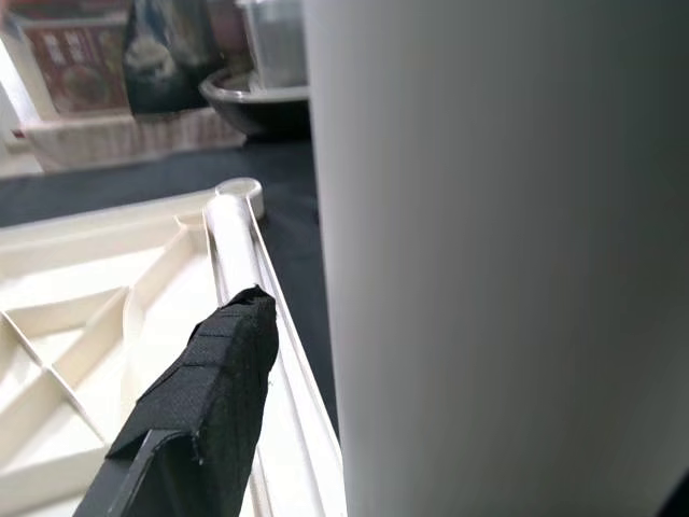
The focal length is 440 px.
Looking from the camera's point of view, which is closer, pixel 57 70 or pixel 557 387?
pixel 557 387

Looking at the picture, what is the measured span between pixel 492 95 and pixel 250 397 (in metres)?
0.06

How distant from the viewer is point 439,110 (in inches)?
2.52

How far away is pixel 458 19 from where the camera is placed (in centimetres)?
7.1

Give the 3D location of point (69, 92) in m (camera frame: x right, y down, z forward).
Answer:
(-0.599, -0.355, 0.955)

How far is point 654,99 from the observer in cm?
4.6

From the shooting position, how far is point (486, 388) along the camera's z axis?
63 millimetres

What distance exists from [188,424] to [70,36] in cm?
110.6

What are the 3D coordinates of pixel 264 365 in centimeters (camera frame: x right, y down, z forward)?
(-1.7, 2.4, 9.4)

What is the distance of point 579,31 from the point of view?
4.6 cm

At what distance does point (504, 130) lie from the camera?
0.167 feet

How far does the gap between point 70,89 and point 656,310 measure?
3.803 feet

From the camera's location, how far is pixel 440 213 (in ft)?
0.19

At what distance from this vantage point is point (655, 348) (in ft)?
0.19

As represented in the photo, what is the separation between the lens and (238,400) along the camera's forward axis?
74mm

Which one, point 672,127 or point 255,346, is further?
point 255,346

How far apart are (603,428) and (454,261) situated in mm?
32

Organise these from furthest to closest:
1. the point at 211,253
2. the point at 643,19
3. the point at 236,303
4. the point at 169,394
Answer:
the point at 211,253
the point at 236,303
the point at 169,394
the point at 643,19

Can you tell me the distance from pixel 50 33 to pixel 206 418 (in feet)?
3.68

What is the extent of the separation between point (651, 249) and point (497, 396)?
0.03m

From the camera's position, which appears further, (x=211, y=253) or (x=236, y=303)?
(x=211, y=253)

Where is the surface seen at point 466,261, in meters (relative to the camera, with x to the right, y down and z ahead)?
(0.016, 0.001, 0.058)

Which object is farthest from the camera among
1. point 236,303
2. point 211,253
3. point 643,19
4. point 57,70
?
point 57,70
